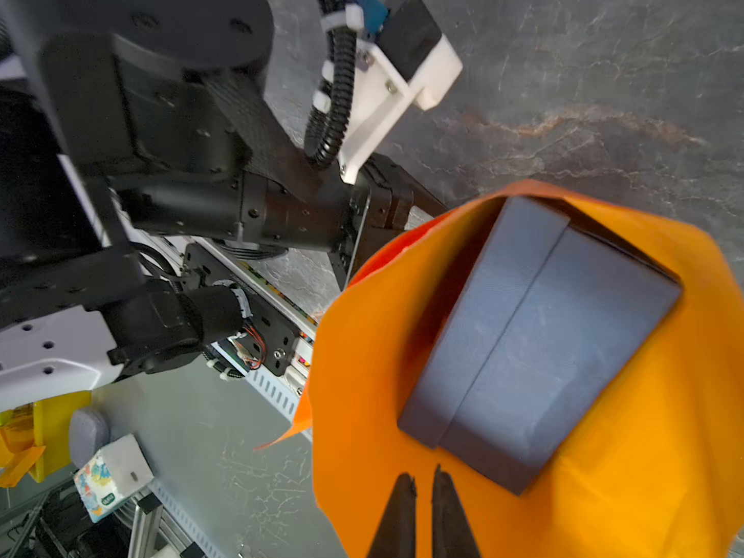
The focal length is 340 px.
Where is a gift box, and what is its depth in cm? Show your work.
Pixel: (537, 346)
Edges: (473, 468), (598, 237)
Size in pixels = √((598 − 473)² + (468 − 237)²) = 263 px
Physical size ≈ 11.7 cm
Depth = focal length × physical size ÷ size in pixels = 340 × 11.7 ÷ 263 = 15.1 cm
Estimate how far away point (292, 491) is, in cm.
46.5
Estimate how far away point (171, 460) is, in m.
0.58
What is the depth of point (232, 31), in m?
0.12
